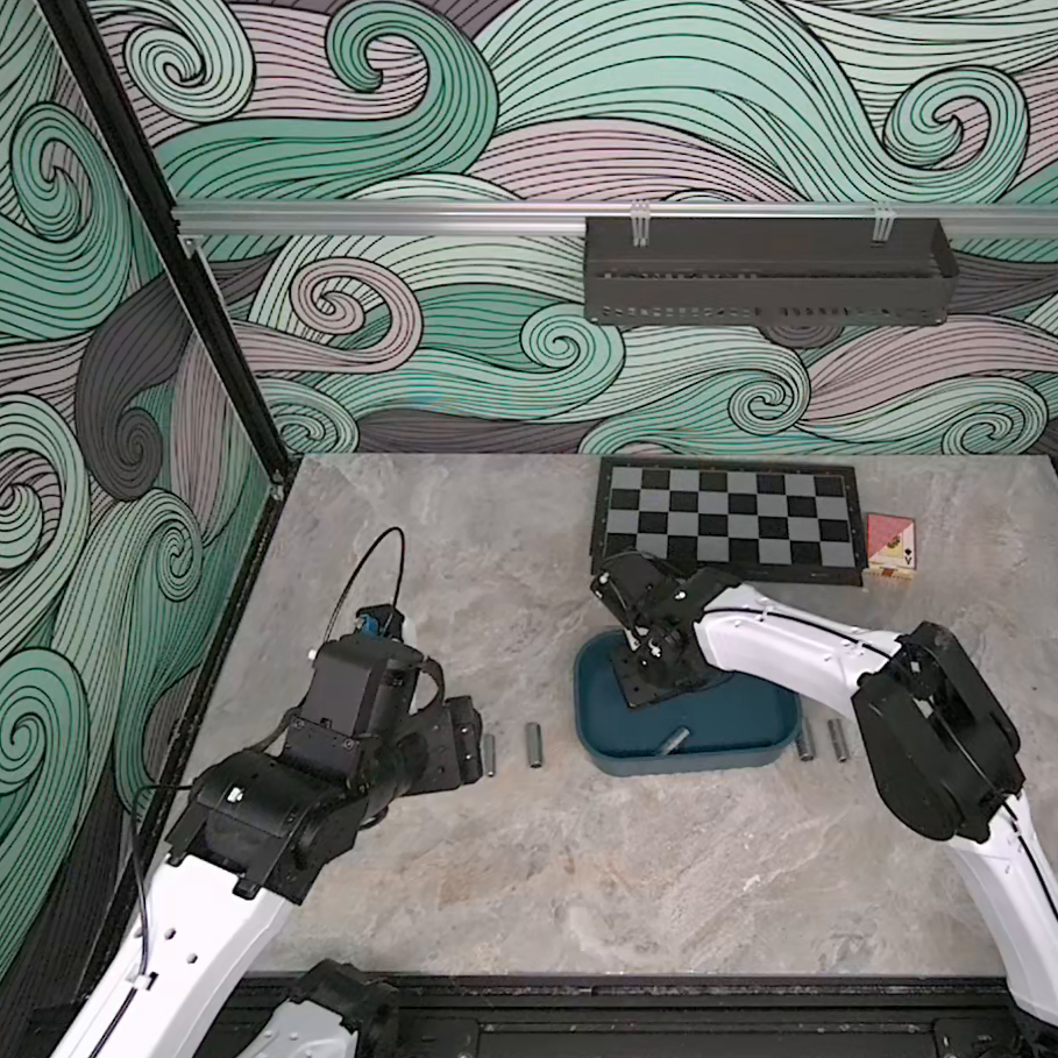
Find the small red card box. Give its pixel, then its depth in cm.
(890, 540), 111.9 cm
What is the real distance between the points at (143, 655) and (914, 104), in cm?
103.6
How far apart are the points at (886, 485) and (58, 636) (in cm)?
100.7
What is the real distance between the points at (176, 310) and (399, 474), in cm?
34.7
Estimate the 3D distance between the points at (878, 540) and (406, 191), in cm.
72.2
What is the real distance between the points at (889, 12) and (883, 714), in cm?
68.9
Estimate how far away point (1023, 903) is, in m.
0.608
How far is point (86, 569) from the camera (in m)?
0.856
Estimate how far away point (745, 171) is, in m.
0.949
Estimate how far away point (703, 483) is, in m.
1.165
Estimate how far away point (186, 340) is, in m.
1.054
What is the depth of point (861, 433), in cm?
124.0
